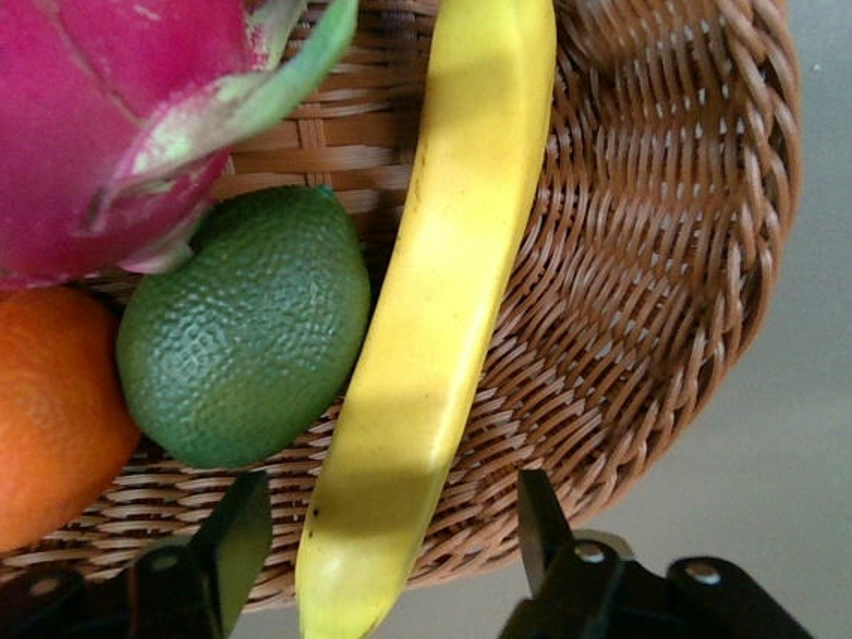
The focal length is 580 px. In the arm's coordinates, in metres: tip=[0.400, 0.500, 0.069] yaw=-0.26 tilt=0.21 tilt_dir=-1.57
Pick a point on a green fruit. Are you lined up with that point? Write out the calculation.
Green fruit: at (249, 325)
Where the gripper would land: (393, 493)
Offset right in the image ≈ -0.035 m
Offset up in the image ≈ 0.052 m
Image right, in the arm's axes = (cos(yaw), sin(yaw)) = (cos(-0.26), sin(-0.26)) = (0.966, -0.257)
Image up, in the arm's axes = (-sin(yaw), cos(yaw)) = (0.257, 0.966)
Move = offset right · image right + offset up · image up = -0.035 · (0.966, -0.257) + 0.052 · (0.257, 0.966) = (-0.020, 0.059) m
Target = tip + move = (0.400, 0.500) + (-0.020, 0.059) = (0.380, 0.559) m
Distance to move = √((-0.020)² + 0.059²) = 0.062 m
Lined up (within 0.02 m)? 0.062 ≥ 0.02, so no
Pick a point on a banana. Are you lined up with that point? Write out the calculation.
Banana: at (436, 280)
Where the gripper would land: (393, 493)
Offset right in the image ≈ 0.013 m
Offset up in the image ≈ 0.059 m
Image right, in the arm's axes = (cos(yaw), sin(yaw)) = (cos(-0.26), sin(-0.26)) = (0.966, -0.257)
Image up, in the arm's axes = (-sin(yaw), cos(yaw)) = (0.257, 0.966)
Move = offset right · image right + offset up · image up = 0.013 · (0.966, -0.257) + 0.059 · (0.257, 0.966) = (0.028, 0.054) m
Target = tip + move = (0.400, 0.500) + (0.028, 0.054) = (0.428, 0.554) m
Distance to move = √(0.028² + 0.054²) = 0.061 m
Lined up (within 0.02 m)? 0.061 ≥ 0.02, so no
